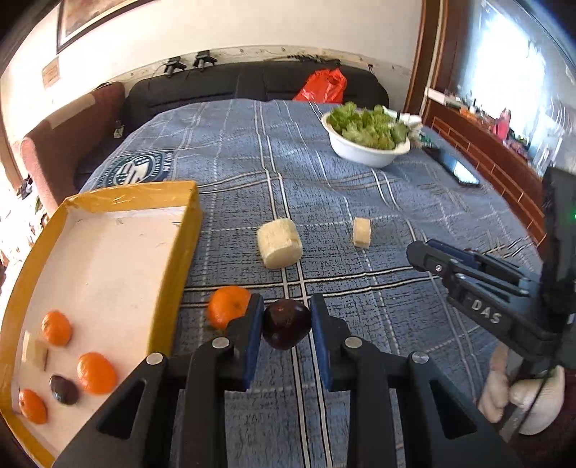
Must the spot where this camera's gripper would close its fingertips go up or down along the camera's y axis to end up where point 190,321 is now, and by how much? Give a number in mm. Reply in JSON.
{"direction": "down", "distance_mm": 29}

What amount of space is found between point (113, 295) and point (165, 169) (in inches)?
8.56

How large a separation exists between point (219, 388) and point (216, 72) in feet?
5.18

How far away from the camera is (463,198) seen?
0.958 feet

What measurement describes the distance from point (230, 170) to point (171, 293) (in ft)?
0.62

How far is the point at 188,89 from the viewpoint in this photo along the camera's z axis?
1.06 metres

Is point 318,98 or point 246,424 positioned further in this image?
point 318,98

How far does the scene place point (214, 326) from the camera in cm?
13.8

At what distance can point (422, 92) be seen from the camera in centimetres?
112.8

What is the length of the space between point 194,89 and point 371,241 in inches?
57.24

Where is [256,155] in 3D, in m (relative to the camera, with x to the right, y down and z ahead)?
(-0.048, -0.136, 0.327)

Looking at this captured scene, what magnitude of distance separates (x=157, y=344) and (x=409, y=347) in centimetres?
18.8

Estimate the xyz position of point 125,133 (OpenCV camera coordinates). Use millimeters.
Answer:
(-1088, -731, 1063)

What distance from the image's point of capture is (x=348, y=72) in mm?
1125

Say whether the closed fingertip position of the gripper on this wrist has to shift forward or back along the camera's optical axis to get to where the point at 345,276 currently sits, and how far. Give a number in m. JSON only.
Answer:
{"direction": "forward", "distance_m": 0.065}

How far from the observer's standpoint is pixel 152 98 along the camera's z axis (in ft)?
3.37

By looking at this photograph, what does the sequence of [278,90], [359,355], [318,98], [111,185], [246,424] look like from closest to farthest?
1. [359,355]
2. [246,424]
3. [111,185]
4. [318,98]
5. [278,90]

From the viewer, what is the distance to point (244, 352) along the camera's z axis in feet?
0.25

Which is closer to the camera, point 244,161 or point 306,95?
point 244,161

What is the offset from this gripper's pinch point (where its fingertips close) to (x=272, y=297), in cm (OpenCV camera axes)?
(-1.2, 1.1, 4.8)

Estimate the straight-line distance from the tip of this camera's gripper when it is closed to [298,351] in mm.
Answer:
50

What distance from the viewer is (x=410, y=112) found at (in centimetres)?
127.3

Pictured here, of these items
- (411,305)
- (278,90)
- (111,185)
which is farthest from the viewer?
(278,90)

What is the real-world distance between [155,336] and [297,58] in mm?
1731

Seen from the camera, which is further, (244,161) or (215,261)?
(244,161)

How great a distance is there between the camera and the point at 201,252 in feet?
0.67

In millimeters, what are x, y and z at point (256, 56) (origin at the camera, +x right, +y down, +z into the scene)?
(-218, -1298, 1136)
